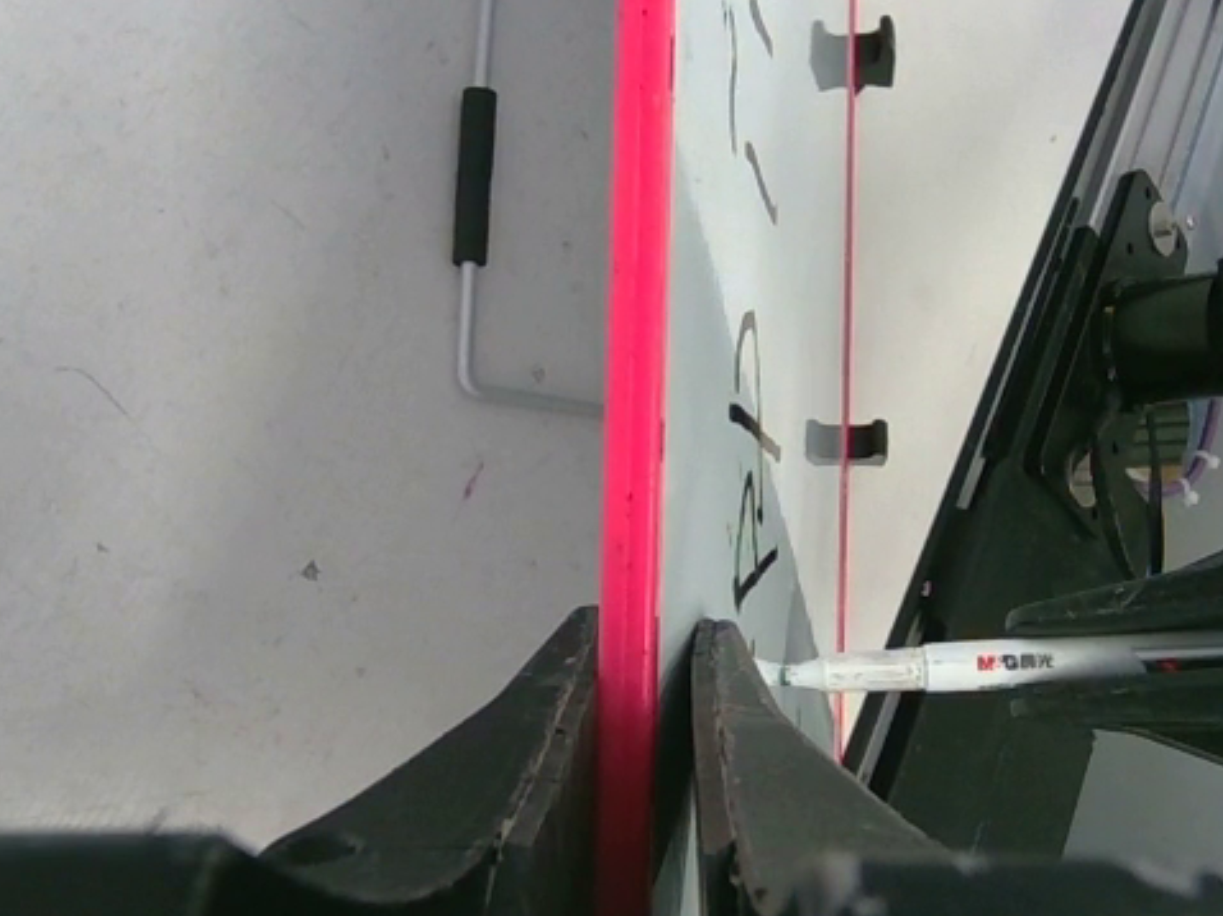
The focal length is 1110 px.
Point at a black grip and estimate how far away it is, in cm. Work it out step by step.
Location: (482, 103)
Endpoints: (469, 262), (480, 89)
Span in the image = √((480 − 469)² + (262 − 89)²) = 173 px
True span ≈ 5.3 cm
Depth = focal length × true span ÷ span in the image = 1110 × 5.3 ÷ 173 = 34.0 cm
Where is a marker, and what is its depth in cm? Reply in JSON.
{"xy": [955, 666], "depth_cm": 22.6}
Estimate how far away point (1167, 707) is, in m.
0.21
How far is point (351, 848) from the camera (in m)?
0.07
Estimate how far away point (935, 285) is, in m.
0.48
